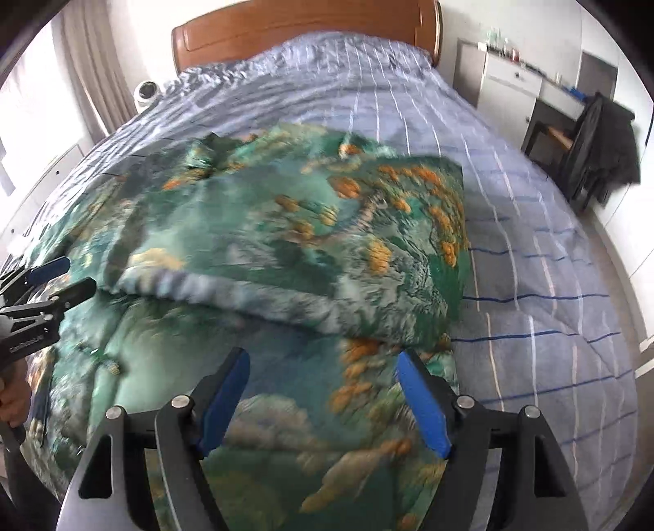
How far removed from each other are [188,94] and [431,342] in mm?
1426

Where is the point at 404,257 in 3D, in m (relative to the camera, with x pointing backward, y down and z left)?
(-0.166, -0.017, -0.056)

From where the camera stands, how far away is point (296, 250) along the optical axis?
6.92 inches

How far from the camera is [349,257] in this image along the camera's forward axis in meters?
0.17

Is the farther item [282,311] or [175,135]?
[175,135]

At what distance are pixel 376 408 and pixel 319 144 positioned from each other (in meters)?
0.29

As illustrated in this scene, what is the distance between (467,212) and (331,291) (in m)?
0.19

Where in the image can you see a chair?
(600, 142)

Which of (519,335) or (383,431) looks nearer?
(383,431)

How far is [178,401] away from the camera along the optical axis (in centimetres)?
6.7

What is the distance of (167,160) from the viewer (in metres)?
0.32

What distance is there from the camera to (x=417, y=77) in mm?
700

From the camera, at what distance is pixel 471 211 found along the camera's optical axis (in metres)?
0.24

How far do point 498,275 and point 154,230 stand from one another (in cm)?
33.3

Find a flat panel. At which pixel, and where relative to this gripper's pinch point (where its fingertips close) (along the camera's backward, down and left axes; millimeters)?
[311,229], offset (-56, -76, 9)

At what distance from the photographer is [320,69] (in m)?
0.82

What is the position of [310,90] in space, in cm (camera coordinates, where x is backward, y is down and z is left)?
(-57.6, -55.8, 3.4)

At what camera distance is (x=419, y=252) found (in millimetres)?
167

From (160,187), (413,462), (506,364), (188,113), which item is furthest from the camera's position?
(188,113)
